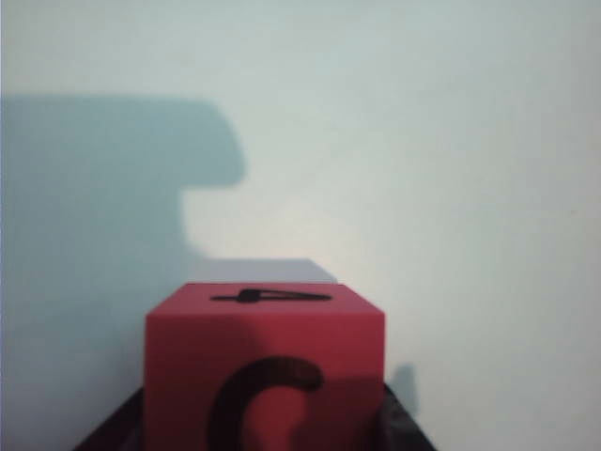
the magenta-red foam cube at 265,371 distance from viewpoint	8.9 centimetres.
distance from the point at 514,237 to the magenta-red foam cube at 265,371	11.2 centimetres.
camera depth of the point at 298,318	9.0 centimetres.
the point at 319,161 distance from viewpoint	14.4 centimetres.
distance from the point at 214,412 to the point at 512,96	14.4 centimetres.
sensor-to-point at 214,412 distance	8.7 centimetres.
closest to lens, the point at 514,237 or the point at 33,380	The point at 33,380.
